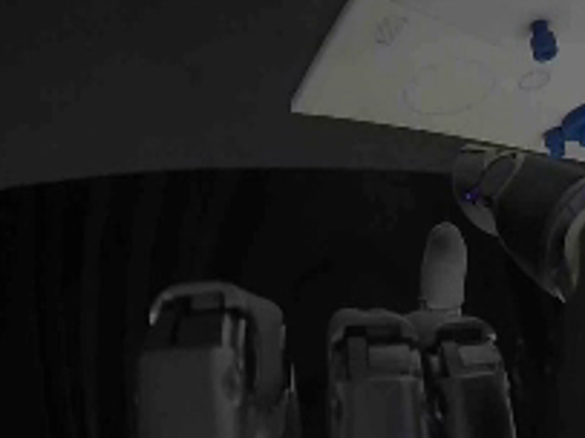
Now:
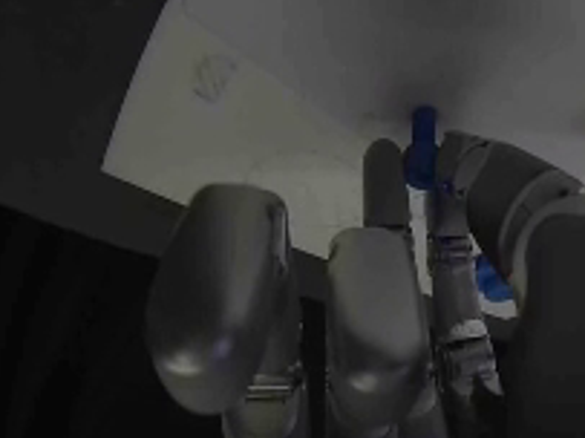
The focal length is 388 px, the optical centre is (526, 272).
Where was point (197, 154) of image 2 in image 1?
[369, 81]
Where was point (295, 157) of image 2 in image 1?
[442, 66]
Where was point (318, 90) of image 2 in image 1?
[472, 24]
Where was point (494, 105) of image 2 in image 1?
out of view
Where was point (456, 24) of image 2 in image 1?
out of view
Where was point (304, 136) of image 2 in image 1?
[450, 51]
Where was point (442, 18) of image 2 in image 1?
out of view
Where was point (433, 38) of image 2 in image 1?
out of view
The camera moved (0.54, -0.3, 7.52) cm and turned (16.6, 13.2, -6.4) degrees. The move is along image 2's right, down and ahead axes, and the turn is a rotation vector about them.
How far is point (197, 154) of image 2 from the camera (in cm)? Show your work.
Same point in image 1: (369, 81)
Lens distortion: too large to triangulate
Depth ≈ 12.3 cm
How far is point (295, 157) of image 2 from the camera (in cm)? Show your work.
Same point in image 1: (442, 66)
Lens distortion: too large to triangulate
Depth ≈ 14.5 cm
